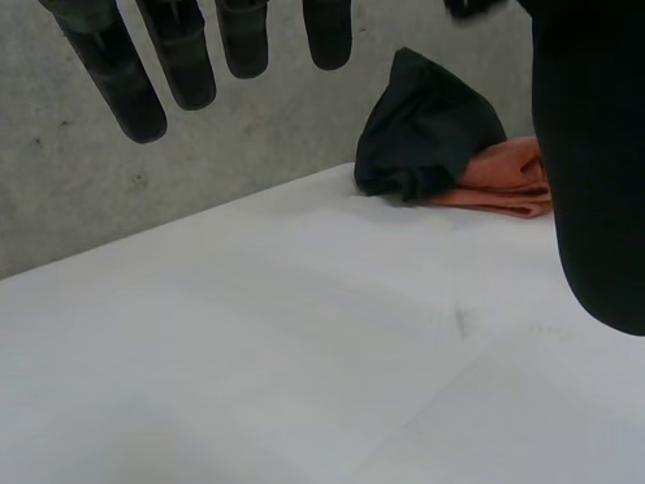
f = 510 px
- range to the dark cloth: 70.6 centimeters
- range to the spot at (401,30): 105.2 centimeters
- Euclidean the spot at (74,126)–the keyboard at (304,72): not visible
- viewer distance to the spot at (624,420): 29.2 centimeters
